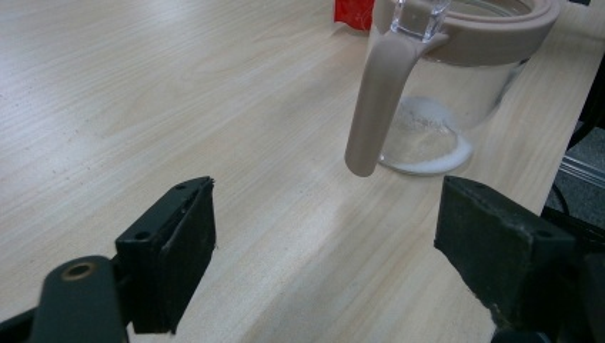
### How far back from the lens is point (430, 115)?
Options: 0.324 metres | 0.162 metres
0.162 metres

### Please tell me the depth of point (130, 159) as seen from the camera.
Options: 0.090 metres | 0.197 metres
0.197 metres

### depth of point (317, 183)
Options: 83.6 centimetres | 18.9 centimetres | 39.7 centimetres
18.9 centimetres

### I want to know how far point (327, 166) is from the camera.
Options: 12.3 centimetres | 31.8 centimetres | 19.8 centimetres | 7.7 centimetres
19.8 centimetres

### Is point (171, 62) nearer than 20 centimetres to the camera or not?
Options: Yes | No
No

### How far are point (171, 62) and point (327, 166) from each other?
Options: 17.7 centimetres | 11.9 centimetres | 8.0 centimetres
17.7 centimetres

